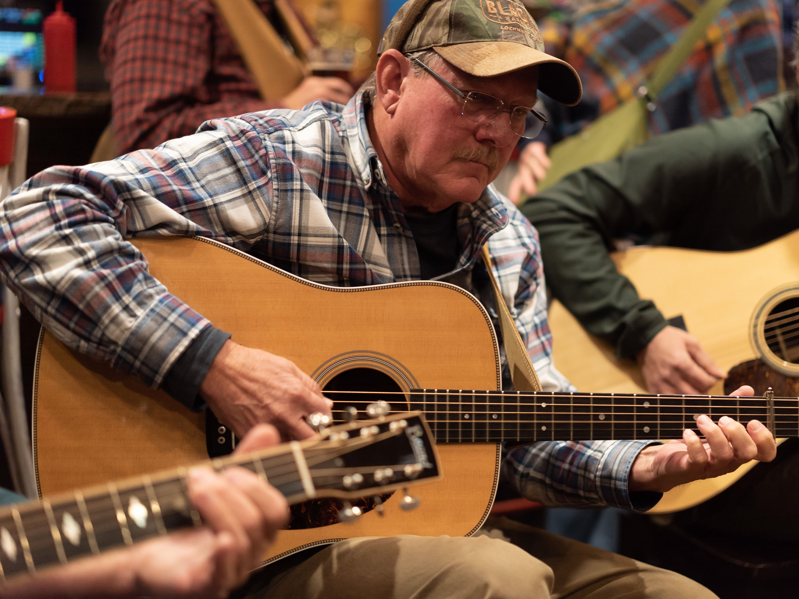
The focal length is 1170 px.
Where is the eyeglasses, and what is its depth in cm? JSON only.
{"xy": [492, 108], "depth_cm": 131.3}
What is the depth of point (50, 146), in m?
1.87
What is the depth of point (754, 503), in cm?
161.8
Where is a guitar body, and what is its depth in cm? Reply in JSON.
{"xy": [301, 333], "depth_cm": 122.6}
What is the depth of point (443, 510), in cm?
125.2
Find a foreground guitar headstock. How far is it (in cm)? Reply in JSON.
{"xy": [369, 459], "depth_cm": 105.5}
